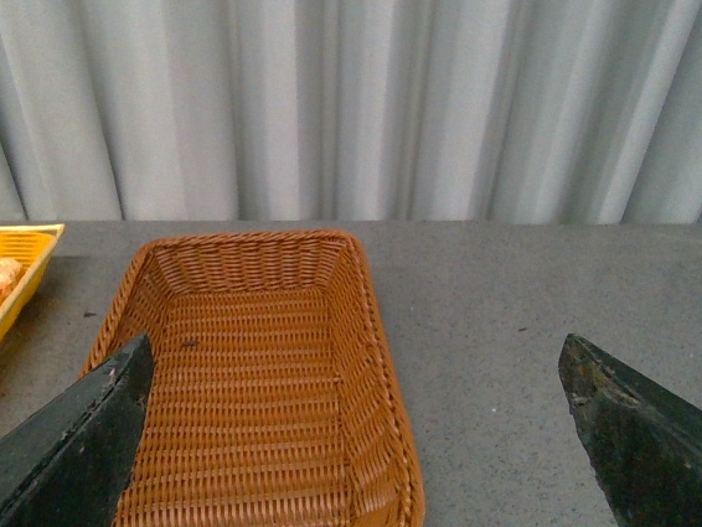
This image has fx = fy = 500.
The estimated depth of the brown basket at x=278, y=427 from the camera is four hundred millimetres.
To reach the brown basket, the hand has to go left.
